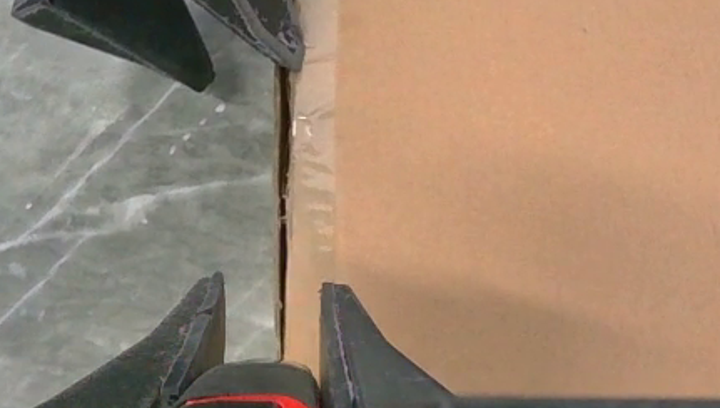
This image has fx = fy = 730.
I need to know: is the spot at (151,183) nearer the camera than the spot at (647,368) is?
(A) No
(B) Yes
A
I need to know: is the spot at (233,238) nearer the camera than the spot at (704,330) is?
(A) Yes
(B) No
B
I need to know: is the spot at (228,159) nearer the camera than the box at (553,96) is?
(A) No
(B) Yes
A
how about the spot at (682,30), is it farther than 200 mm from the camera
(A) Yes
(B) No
A
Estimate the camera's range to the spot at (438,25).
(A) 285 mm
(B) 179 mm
A
